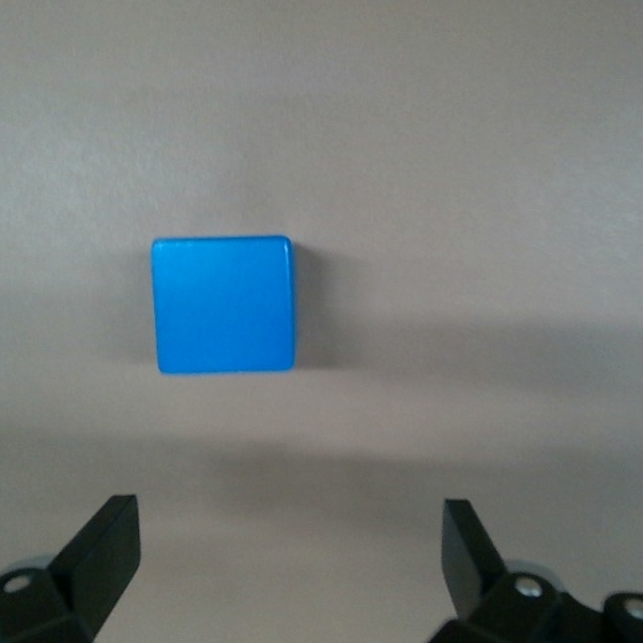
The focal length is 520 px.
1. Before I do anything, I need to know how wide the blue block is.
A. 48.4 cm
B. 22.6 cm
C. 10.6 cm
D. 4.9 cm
D
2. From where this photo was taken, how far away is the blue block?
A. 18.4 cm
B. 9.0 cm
A
